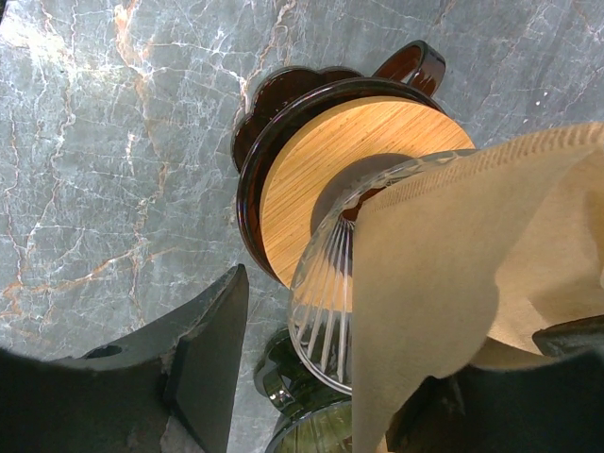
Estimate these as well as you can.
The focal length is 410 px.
> Which of the two, point 58,84 or point 8,240, is further from the camera?
A) point 8,240
B) point 58,84
A) point 8,240
> How do point 453,432 and point 139,226 compare, which is closer to the camera?
A) point 453,432
B) point 139,226
A) point 453,432
> distance camera point 201,35
A) 21.0 cm
B) 10.6 cm
C) 41.6 cm
A) 21.0 cm
